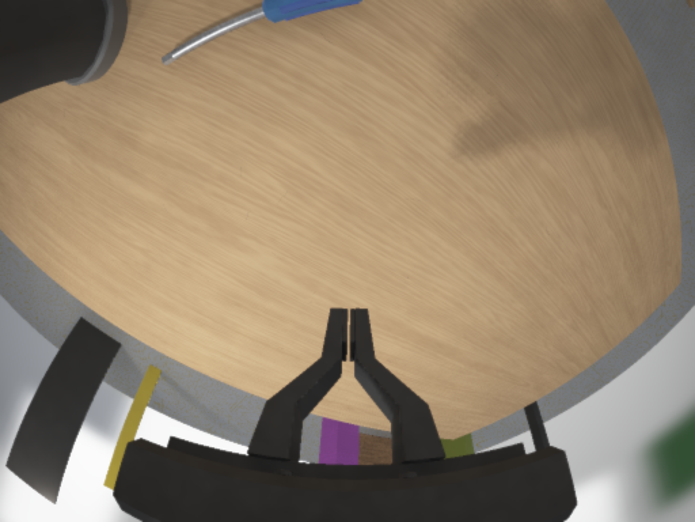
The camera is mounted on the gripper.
Query: Please report the distance between the lens and the screwdriver at (x=268, y=10).
A: 0.05 m
B: 0.03 m
C: 0.10 m
Result: C
Query: Relative to the camera, is the spot at pixel (x=232, y=7) nearer than the spot at pixel (x=155, y=106)?
A: Yes
B: No
Result: A
Query: What's the distance to the spot at pixel (x=136, y=273) from the camera position?
A: 0.18 m
B: 0.26 m
Result: B
Query: From the camera, how far is the spot at pixel (x=266, y=347)?
A: 0.19 m
B: 0.07 m
C: 0.11 m
D: 0.32 m
Result: D
